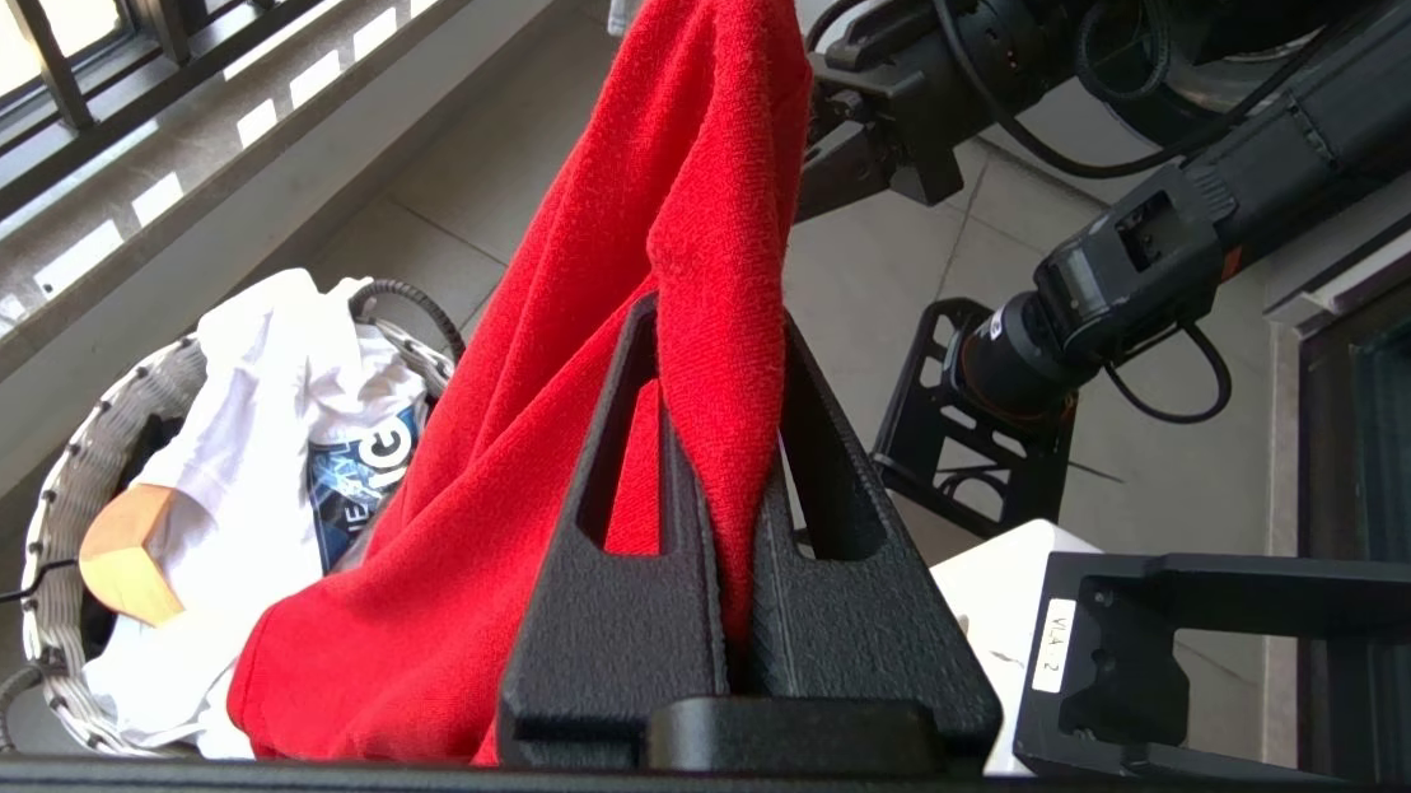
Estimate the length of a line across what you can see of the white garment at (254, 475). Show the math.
Physical size ≈ 38.8 cm
Opposite edges: (128, 738), (348, 280)
Size in pixels = √((348 − 128)² + (738 − 280)²) = 508 px
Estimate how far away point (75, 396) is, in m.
0.88
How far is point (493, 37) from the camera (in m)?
1.34
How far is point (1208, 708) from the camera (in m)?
1.13
